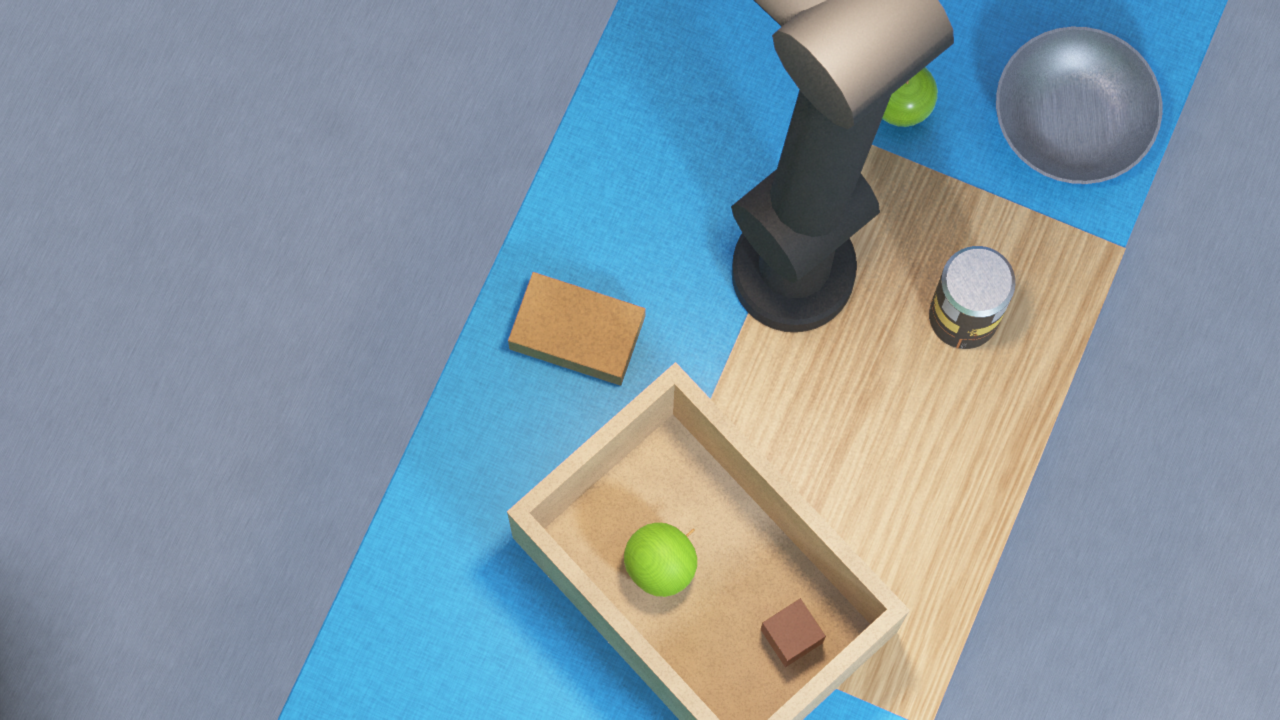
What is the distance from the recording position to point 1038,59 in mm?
2685

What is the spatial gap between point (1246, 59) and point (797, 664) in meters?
1.370

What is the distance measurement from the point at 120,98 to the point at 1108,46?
1413 millimetres

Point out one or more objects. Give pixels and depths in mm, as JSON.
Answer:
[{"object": "cube", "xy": [792, 632], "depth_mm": 2521}, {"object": "can", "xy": [971, 297], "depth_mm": 2518}]

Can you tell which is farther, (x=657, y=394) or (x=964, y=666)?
(x=964, y=666)

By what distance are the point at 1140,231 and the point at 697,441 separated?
1.106 metres

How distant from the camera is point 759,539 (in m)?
2.584

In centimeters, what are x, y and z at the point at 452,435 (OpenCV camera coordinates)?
(-17.3, 7.0, 261.3)

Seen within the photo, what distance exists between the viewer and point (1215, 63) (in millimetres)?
3581

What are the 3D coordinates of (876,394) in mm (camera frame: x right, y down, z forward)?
(219, 32, 2621)

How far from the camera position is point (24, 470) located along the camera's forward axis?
3.446 metres

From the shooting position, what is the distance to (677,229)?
8.736ft

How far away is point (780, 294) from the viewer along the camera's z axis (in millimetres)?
2608

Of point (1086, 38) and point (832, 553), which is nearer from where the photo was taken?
point (832, 553)

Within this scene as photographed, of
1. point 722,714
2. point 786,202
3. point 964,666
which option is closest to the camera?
point 786,202

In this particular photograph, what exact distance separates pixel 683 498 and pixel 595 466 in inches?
4.17

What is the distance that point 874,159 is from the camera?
2679 millimetres

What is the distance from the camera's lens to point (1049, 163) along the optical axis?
2.666 m
